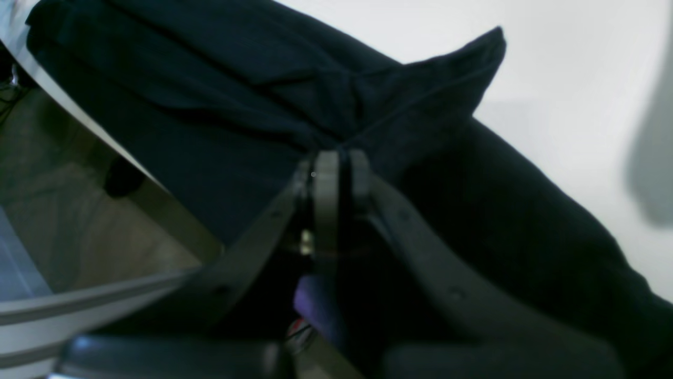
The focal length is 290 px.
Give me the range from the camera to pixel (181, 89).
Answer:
23.4 cm.
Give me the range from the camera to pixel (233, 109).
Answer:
21.6 cm.
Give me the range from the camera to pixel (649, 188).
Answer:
16.8 cm.
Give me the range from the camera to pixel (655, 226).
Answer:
16.7 cm.
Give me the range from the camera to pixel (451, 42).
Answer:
19.9 cm.
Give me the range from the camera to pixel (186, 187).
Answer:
22.0 cm.
